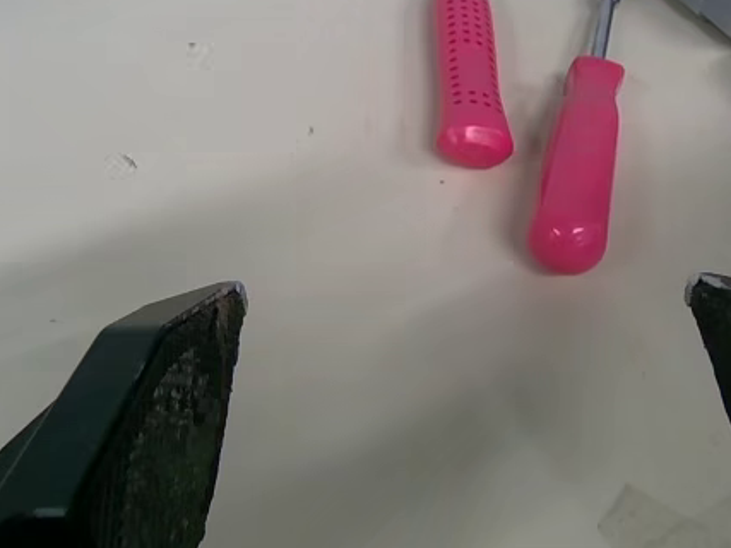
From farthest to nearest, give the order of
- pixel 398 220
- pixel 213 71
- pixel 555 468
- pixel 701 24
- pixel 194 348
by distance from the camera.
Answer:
1. pixel 701 24
2. pixel 213 71
3. pixel 398 220
4. pixel 555 468
5. pixel 194 348

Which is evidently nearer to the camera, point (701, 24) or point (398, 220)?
point (398, 220)

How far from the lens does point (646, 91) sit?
0.215 m

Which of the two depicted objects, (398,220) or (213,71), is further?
(213,71)

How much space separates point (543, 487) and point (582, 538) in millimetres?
12

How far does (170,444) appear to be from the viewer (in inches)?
2.95

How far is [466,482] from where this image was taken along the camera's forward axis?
0.139 m

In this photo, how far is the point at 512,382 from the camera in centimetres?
15.1

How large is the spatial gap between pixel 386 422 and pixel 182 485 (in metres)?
0.070

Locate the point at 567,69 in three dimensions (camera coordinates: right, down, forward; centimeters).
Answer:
(6.9, -7.0, 22.1)

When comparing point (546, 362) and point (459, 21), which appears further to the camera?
point (459, 21)

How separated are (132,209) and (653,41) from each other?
0.187 m

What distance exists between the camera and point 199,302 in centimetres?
8.9

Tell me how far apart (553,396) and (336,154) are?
0.090 meters

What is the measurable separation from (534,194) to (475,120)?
0.089ft

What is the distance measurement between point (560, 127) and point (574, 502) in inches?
4.07

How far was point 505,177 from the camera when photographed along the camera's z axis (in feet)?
0.625

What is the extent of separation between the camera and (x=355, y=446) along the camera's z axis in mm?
140

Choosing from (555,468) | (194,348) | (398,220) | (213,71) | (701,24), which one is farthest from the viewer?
(701,24)

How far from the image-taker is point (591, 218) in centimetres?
16.4

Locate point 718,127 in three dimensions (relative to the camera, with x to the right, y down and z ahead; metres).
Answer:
(0.114, -0.047, 0.206)

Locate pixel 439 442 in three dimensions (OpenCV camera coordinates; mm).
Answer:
(16, 36, 143)

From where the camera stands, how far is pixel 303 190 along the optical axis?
0.601ft
